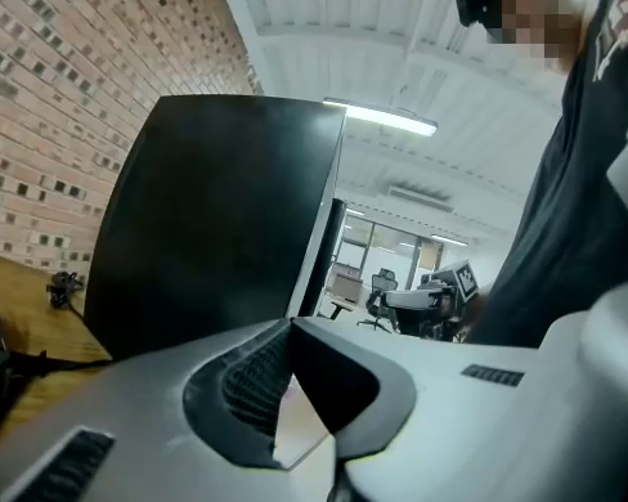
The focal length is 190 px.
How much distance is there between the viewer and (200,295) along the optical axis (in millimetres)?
191

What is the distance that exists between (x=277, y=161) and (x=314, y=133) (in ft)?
0.195

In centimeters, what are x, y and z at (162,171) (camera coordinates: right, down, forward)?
(-21.0, -10.6, 20.6)

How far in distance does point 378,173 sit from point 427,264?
295.3 centimetres

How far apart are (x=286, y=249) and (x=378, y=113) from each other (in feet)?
7.005

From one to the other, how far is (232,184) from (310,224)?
0.352 ft

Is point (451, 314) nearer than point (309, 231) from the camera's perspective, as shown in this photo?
No

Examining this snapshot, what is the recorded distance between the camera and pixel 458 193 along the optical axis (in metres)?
3.364

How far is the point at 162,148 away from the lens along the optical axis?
0.684 feet

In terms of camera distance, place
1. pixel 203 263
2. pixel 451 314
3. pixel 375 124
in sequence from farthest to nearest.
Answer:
pixel 375 124
pixel 451 314
pixel 203 263

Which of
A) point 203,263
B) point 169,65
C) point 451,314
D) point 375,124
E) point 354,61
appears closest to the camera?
point 203,263

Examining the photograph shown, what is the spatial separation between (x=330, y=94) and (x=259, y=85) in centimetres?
92.5

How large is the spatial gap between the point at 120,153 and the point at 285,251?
113.0cm

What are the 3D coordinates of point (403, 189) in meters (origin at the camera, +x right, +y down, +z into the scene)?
(1.914, -1.233, 3.852)

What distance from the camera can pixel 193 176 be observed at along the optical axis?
0.207m

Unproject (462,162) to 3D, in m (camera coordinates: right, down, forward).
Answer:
(2.419, -1.290, 2.566)

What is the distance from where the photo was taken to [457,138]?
6.924 ft

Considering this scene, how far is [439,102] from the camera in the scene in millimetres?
1651

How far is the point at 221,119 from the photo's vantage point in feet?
0.698

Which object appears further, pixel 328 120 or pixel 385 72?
pixel 385 72

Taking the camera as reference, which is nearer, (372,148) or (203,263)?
(203,263)

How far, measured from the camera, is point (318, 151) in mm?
209

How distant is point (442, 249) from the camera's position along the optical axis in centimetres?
503.5
